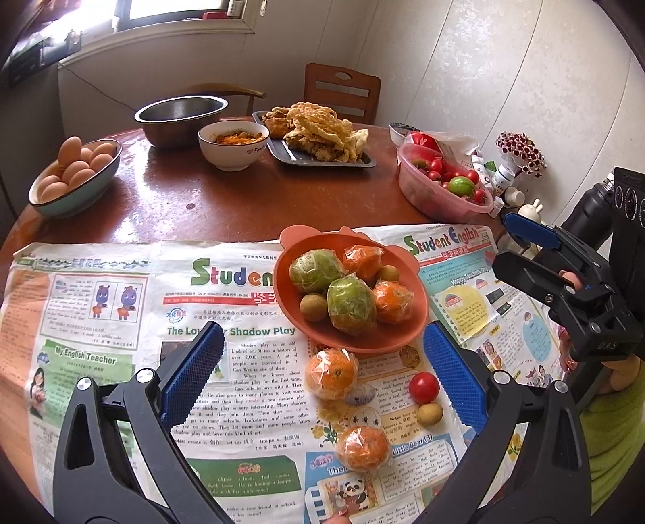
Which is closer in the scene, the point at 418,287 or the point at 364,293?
the point at 364,293

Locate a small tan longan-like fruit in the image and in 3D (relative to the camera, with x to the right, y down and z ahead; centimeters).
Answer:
(429, 414), at (9.2, 13.3, 16.8)

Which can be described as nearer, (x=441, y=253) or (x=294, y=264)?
(x=294, y=264)

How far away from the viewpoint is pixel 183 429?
0.429ft

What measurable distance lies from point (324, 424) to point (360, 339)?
0.08m

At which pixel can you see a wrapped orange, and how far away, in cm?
(331, 373), 16.2 cm

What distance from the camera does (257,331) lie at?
20.4 centimetres

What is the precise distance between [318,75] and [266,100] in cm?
30.4

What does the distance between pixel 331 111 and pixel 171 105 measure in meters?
0.35

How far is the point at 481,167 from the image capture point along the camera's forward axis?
1.716 feet

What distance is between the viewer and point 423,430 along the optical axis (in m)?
0.17

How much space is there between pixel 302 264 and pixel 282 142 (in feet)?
1.14

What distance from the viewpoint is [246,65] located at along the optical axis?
2.803 ft

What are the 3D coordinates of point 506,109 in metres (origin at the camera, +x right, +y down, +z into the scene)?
(0.667, -0.539, 0.587)

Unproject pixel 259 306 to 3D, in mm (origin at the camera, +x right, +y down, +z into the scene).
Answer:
(-58, 44, 221)

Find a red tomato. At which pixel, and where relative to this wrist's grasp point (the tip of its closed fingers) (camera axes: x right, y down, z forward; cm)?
[423, 387], offset (8.8, 7.7, 5.0)

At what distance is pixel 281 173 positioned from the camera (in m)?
0.38

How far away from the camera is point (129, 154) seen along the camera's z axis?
34.0 cm

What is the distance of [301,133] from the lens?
16.01 inches

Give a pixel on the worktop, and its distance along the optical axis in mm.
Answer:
[226, 201], 309 mm

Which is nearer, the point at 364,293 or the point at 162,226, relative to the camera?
the point at 364,293

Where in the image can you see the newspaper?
(100, 322)

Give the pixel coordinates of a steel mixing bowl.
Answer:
(181, 117)
